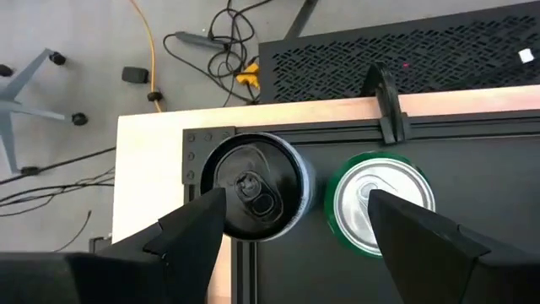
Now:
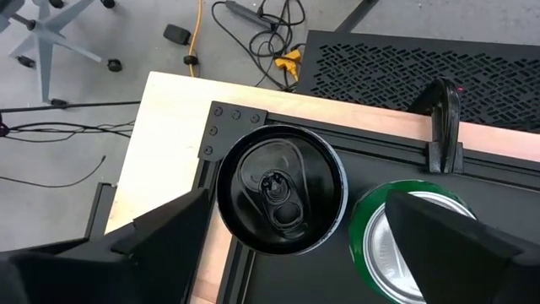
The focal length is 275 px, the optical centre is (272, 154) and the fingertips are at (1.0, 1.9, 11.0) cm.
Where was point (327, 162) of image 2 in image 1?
[285, 155]
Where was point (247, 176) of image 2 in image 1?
[224, 182]
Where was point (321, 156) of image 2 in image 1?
[279, 151]
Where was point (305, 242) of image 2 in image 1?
[283, 223]
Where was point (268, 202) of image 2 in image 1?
[245, 198]
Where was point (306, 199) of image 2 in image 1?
[275, 188]
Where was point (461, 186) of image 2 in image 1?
[412, 149]
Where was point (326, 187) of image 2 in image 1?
[289, 175]
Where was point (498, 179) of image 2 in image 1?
[443, 135]
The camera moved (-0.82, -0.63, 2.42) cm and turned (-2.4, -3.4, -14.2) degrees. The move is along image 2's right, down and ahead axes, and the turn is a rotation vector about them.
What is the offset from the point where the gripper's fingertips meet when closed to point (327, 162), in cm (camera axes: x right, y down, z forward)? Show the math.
Match in image 1: (285, 155)
Lens distortion: small
Corrected for the turn = (285, 155) rotated by (2.4, 3.4, 14.2) degrees = (302, 149)
Parallax in x = 302 − 327 = -25 px
Pixels from centre = 302 − 272 = 30 px
Depth = (focal length × move right − pixels from centre × move ahead) / parallax = (275 × (-0.82) − 30 × 2.42) / (-25) = (-225.5 − 72.6) / (-25) = -298.1 / (-25) = 11.9 cm
Right of the camera = (x − centre x) × depth / focal length = (327 − 272) × 11.9 / 275 = 2.4 cm
Down from the camera = (y − centre y) × depth / focal length = (162 − 154) × 11.9 / 275 = 0.3 cm
Offset = (right, down, depth) − fingertips = (2.4, 0.3, 11.9) − (1.0, 1.9, 11.0) = (1.4, -1.6, 0.9) cm
If I closed now, would that point be between the fingertips? no
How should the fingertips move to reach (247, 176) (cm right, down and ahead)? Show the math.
Match in image 1: (224, 182)
Lens distortion: small
Corrected for the turn = (224, 182) rotated by (2.4, 3.4, 14.2) degrees = (237, 160)
Parallax in y = 160 − 176 = -16 px
Pixels from centre = 160 − 154 = 6 px
Depth = (focal length × move down − pixels from centre × move ahead) / parallax = (275 × (-0.63) − 6 × 2.42) / (-16) = (-173.25 − 14.52) / (-16) = -187.77 / (-16) = 11.7 cm
Right of the camera = (x − centre x) × depth / focal length = (247 − 272) × 11.7 / 275 = -1.1 cm
Down from the camera = (y − centre y) × depth / focal length = (176 − 154) × 11.7 / 275 = 0.9 cm
Offset = (right, down, depth) − fingertips = (-1.1, 0.9, 11.7) − (1.0, 1.9, 11.0) = (-2.1, -1.0, 0.7) cm
If I closed now, would that point be between the fingertips? maybe
